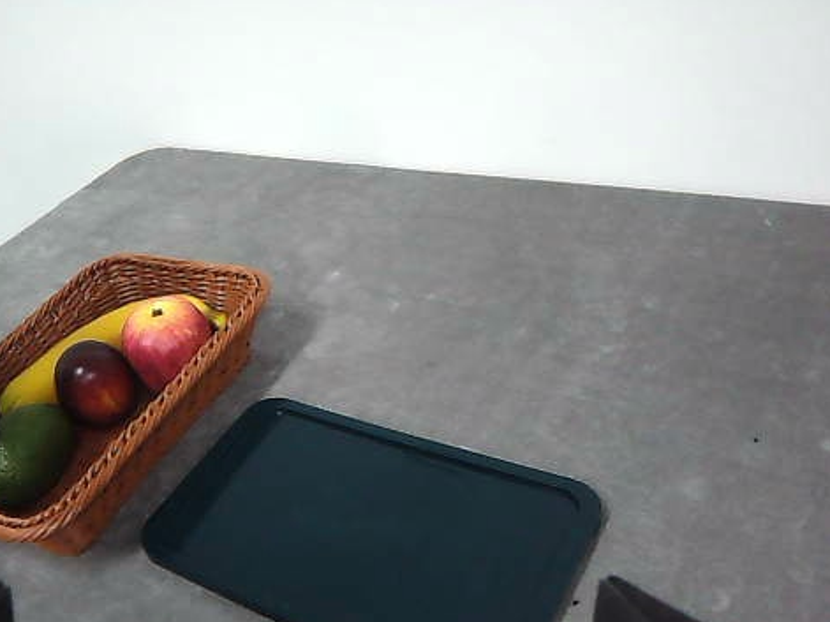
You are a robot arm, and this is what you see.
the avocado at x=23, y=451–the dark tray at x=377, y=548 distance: 10.2 inches
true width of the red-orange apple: 2.6 inches
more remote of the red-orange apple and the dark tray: the red-orange apple
